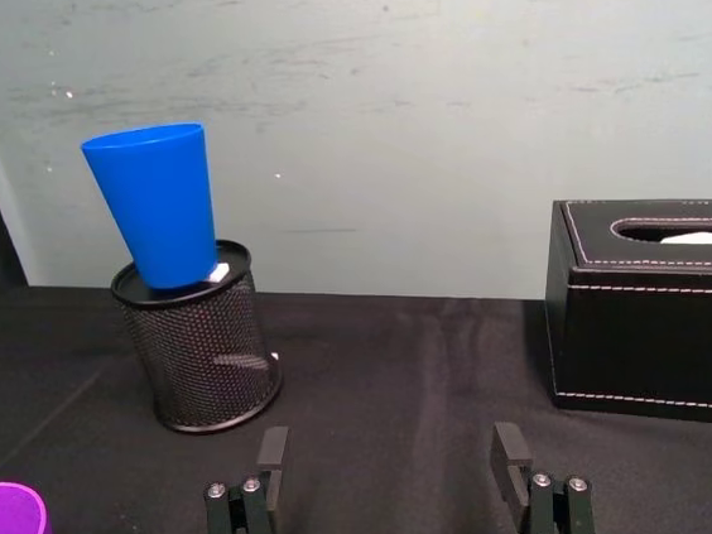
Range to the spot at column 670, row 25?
Roughly 57.5 cm from the viewpoint.
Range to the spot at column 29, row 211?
Roughly 87.5 cm from the viewpoint.
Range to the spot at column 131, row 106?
Roughly 75.2 cm from the viewpoint.
